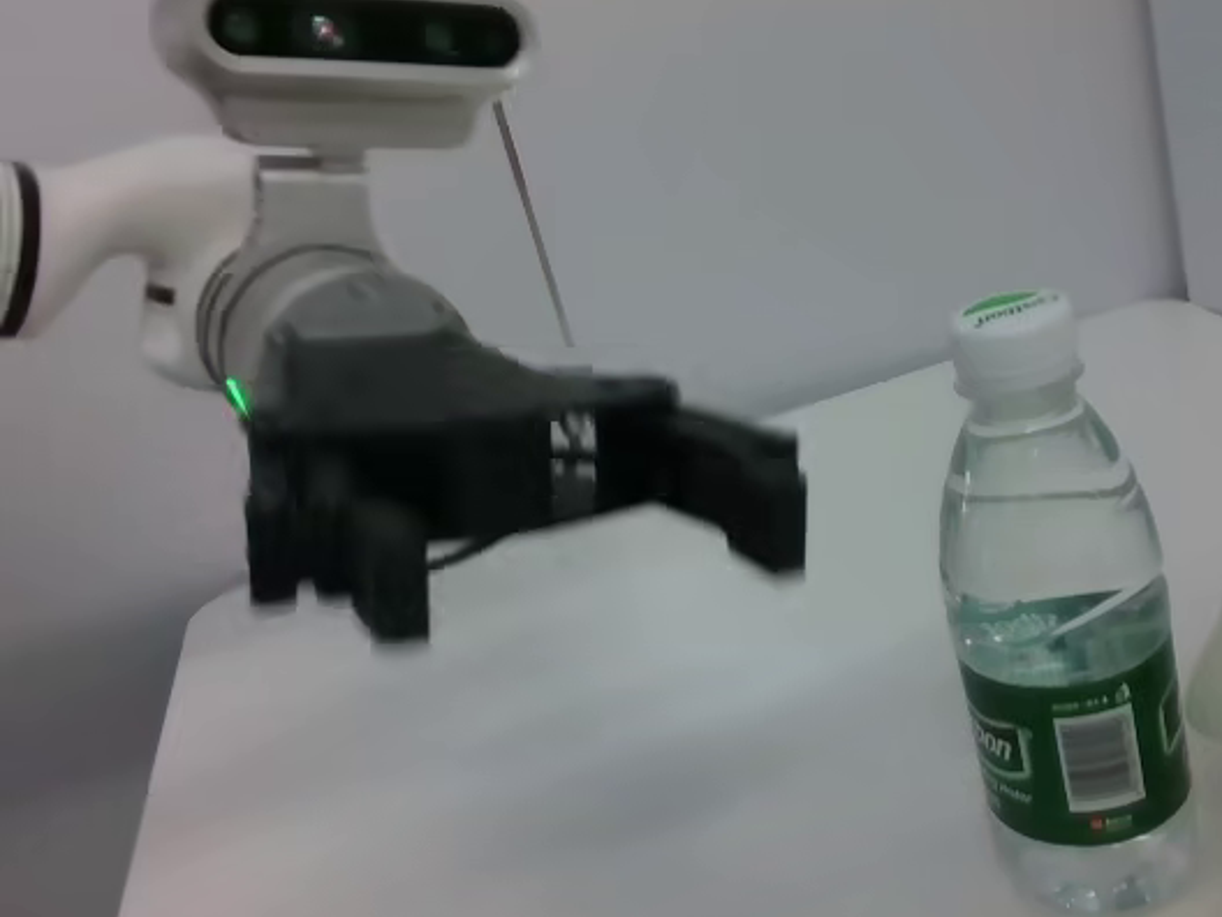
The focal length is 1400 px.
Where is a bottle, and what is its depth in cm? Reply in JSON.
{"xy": [1051, 552], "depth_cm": 36.3}
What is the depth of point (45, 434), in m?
0.73
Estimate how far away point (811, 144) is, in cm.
77.0
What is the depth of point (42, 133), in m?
0.69
